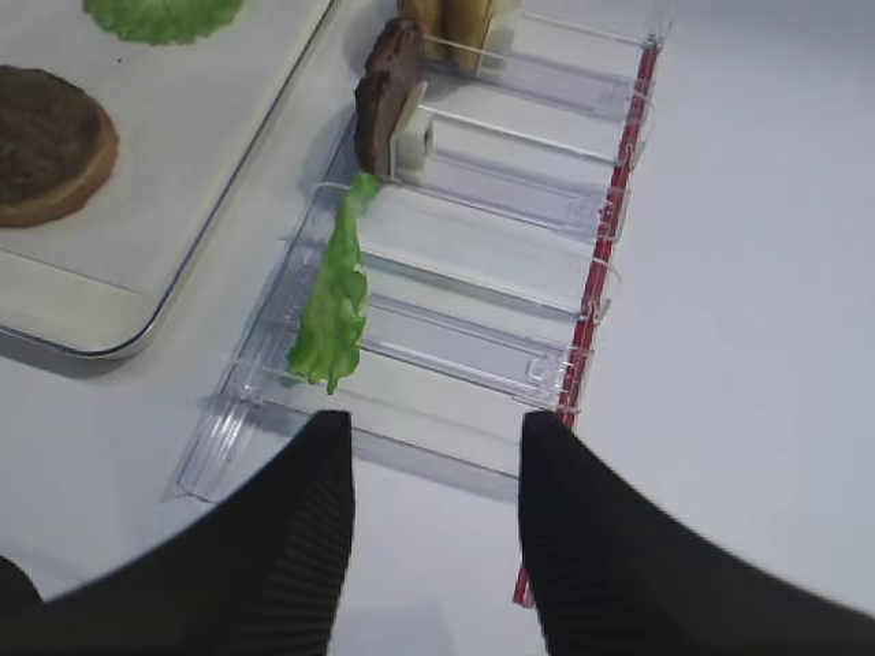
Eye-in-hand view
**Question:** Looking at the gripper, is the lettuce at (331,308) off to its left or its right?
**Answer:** For the lettuce at (331,308), it's left.

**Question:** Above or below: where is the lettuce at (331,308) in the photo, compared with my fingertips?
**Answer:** The lettuce at (331,308) appears above the fingertips in the photo.

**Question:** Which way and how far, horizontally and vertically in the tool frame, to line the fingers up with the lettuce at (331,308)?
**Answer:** Shift 1.9 inches to the left and 1.7 inches down.

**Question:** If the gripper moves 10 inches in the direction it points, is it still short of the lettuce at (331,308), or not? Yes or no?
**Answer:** no

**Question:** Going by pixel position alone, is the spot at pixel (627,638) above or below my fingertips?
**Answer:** In the picture, the spot at pixel (627,638) is below the fingertips.

